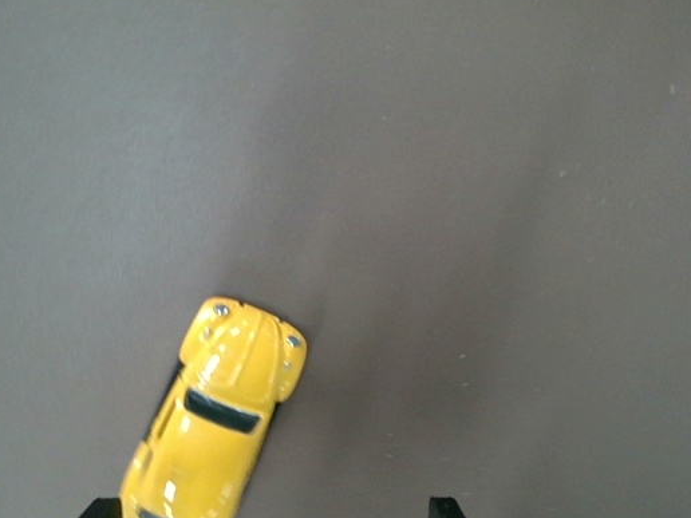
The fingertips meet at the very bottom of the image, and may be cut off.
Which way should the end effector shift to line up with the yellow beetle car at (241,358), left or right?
left
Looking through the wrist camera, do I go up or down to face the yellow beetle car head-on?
up
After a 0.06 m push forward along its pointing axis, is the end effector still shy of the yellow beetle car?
no
